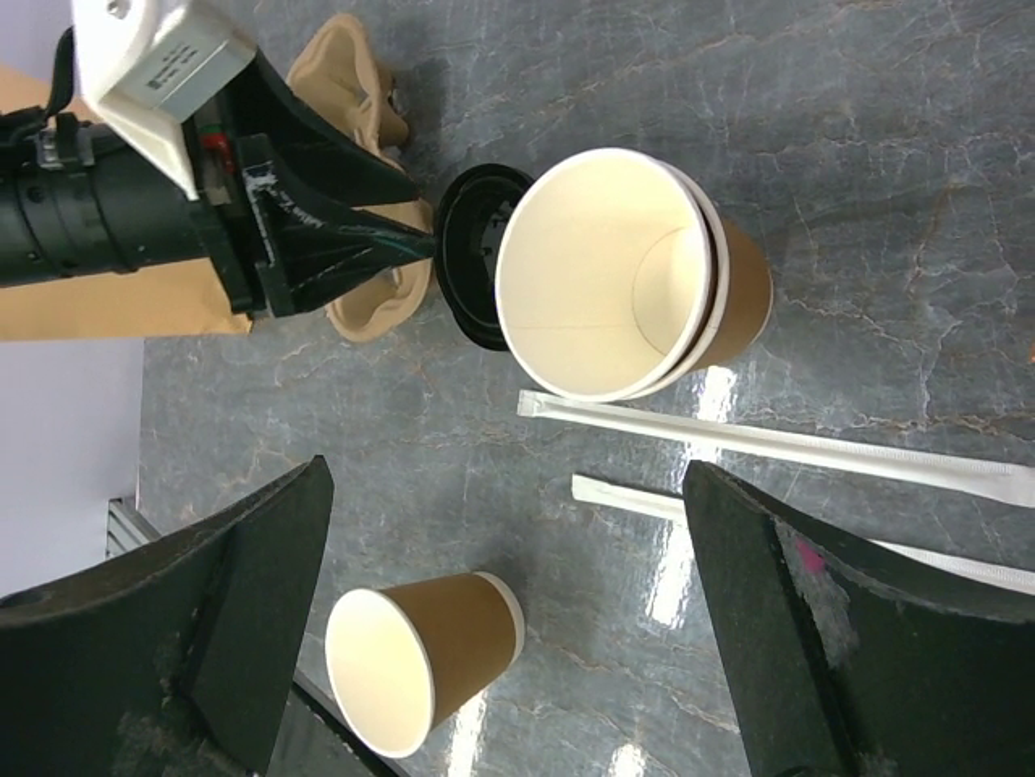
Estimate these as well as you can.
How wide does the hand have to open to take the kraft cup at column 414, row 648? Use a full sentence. The kraft cup at column 414, row 648 has a width of 11.0 centimeters.
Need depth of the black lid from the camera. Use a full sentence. Measured from the camera, the black lid is 33.7 centimeters away.
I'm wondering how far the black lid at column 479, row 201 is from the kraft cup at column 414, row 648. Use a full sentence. The distance separating the kraft cup at column 414, row 648 and the black lid at column 479, row 201 is roughly 23.3 centimeters.
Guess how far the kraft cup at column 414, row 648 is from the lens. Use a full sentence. Measured from the camera, the kraft cup at column 414, row 648 is 31.6 centimeters away.
